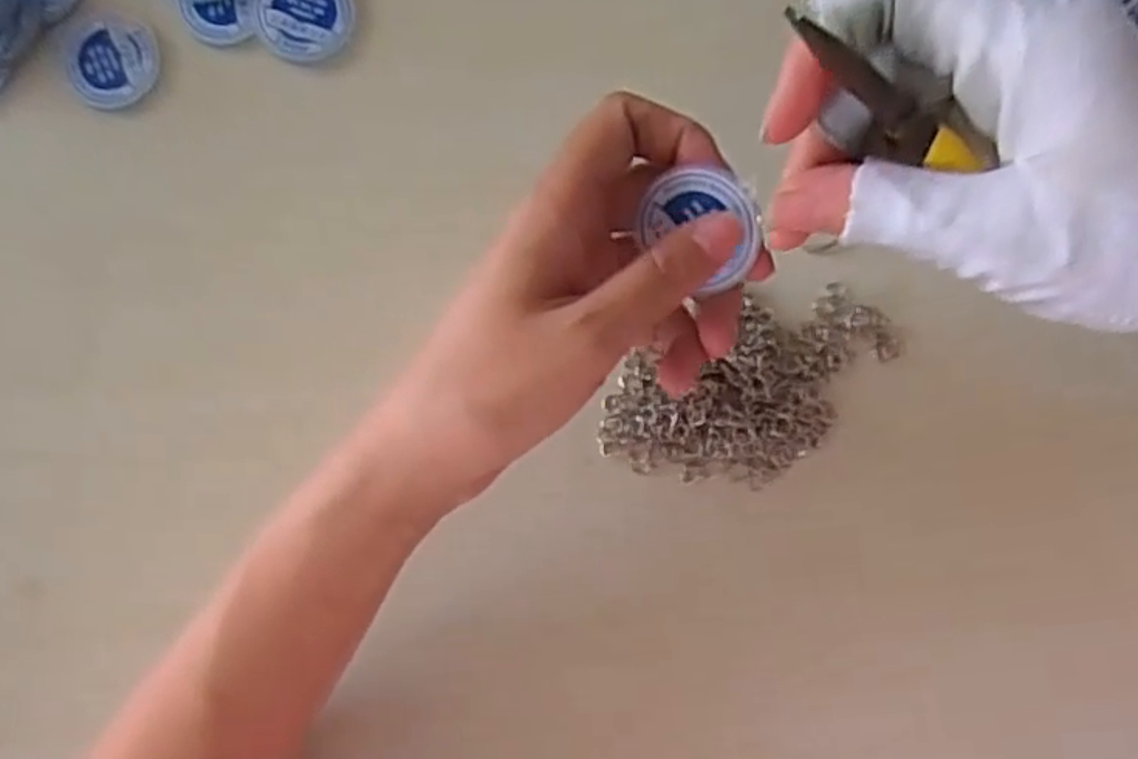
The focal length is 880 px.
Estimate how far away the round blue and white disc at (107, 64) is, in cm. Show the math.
Edge pixels: (65, 62), (161, 62)
Actual span ≈ 3.6 cm
Apparent span = 161 − 65 = 96 px
Distance from the camera = focal length × actual span / apparent span = 880 × 3.6 / 96 = 33.0 cm
